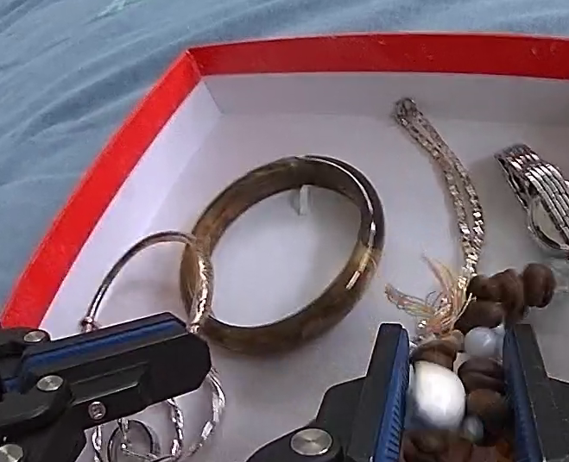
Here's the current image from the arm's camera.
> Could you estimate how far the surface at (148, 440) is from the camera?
approximately 159mm
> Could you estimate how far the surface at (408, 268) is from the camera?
approximately 159mm
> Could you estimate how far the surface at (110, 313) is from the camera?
approximately 198mm
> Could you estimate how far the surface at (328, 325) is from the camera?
approximately 153mm
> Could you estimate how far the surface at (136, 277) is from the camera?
approximately 206mm
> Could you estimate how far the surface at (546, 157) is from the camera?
approximately 158mm
